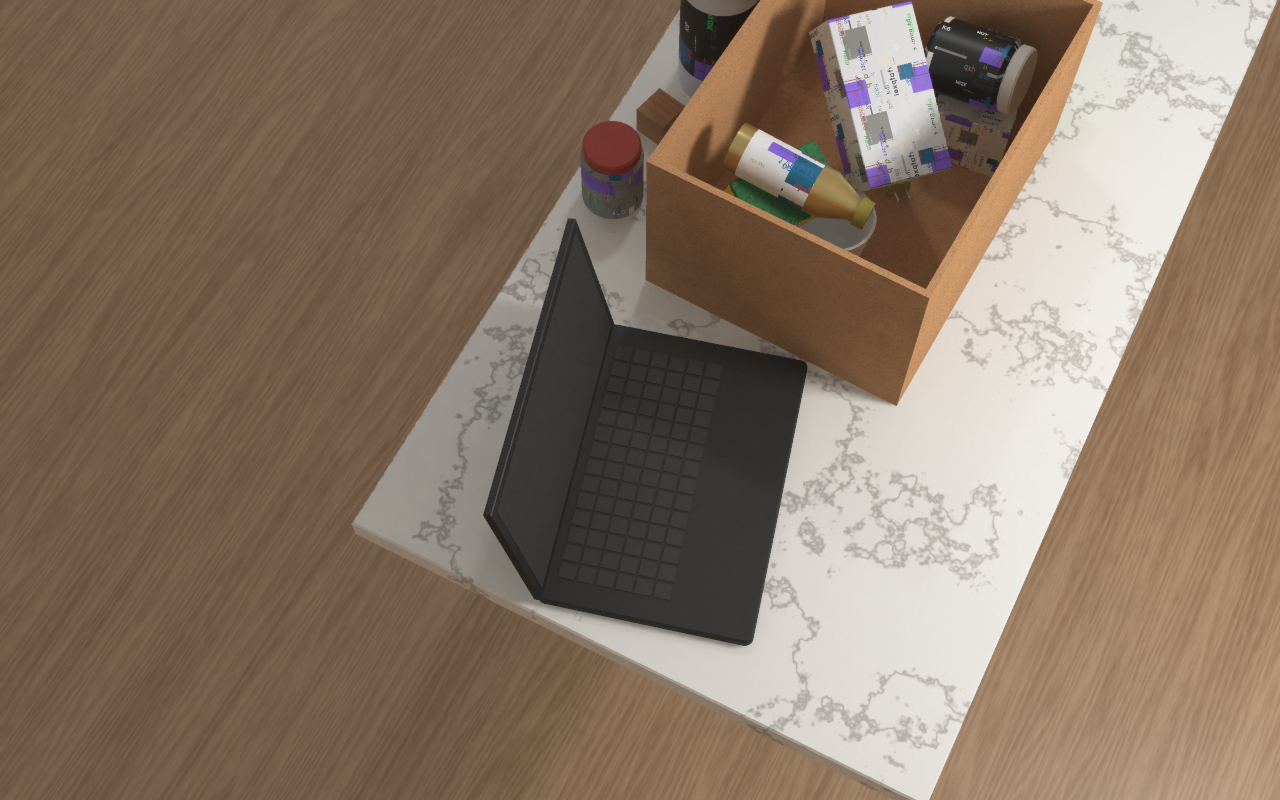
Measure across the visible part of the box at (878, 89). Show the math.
Physical span ~ 17.4 cm
Endpoints: (859, 13), (901, 181)
Span in pixels = sqrt((901 - 859)**2 + (181 - 13)**2) = 173 px
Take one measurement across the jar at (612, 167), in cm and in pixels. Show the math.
Physical span ~ 10.7 cm
Endpoints: (612, 121), (612, 218)
Span in pixels = 218 - 121 = 97 px
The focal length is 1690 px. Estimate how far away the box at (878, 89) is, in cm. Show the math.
Depth = focal length * physical span / span in pixels = 1690 * 17.4 / 173 = 170.0 cm
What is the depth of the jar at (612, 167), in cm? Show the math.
Depth = focal length * physical span / span in pixels = 1690 * 10.7 / 97 = 186.4 cm
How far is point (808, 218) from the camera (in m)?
1.73
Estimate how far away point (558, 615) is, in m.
1.64
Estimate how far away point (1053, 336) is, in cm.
178.3
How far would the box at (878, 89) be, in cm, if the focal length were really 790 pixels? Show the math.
Depth = focal length * physical span / span in pixels = 790 * 17.4 / 173 = 79.5 cm
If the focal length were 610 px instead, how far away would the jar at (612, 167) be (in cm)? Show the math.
Depth = focal length * physical span / span in pixels = 610 * 10.7 / 97 = 67.3 cm
